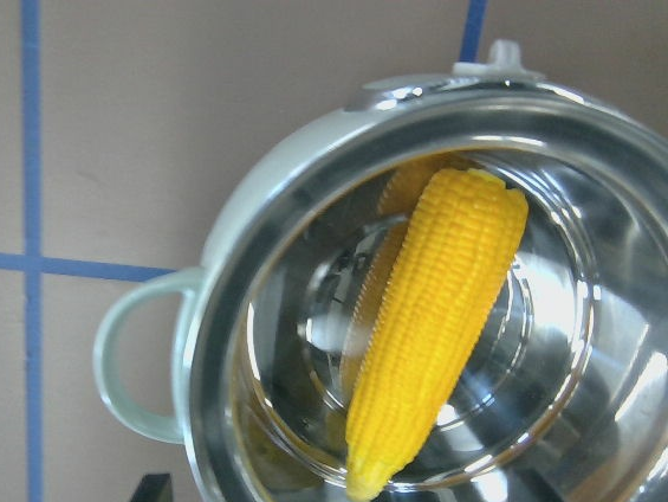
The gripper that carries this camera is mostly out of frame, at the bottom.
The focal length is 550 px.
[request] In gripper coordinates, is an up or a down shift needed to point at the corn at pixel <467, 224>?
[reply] up
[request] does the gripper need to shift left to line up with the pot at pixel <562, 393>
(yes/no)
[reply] No.
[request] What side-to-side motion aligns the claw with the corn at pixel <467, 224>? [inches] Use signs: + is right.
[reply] +2.4
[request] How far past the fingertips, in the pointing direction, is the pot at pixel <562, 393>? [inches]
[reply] 5.3
